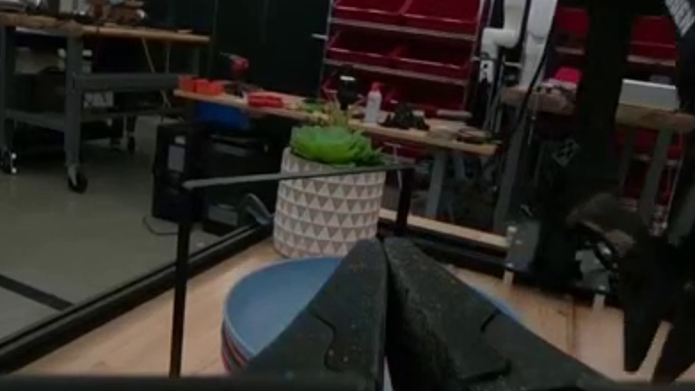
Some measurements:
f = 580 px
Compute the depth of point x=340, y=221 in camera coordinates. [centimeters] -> around 67.6 centimeters
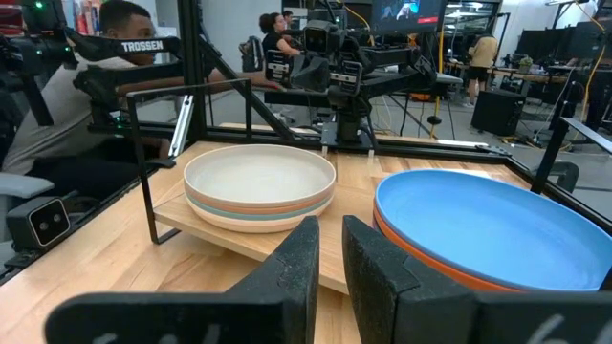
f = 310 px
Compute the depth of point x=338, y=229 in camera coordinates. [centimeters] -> around 34.9 centimeters
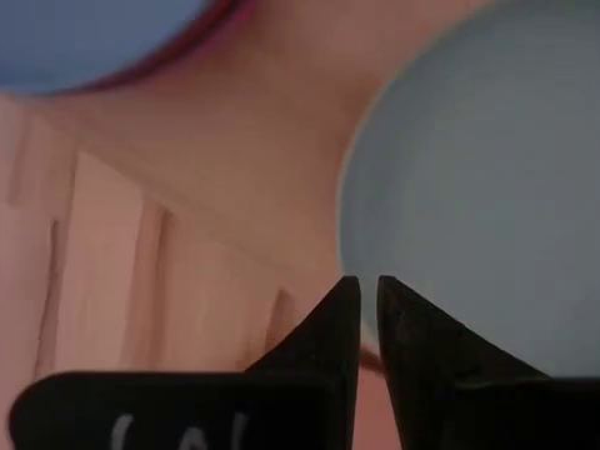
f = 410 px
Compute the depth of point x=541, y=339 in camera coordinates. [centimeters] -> around 19.9 centimeters
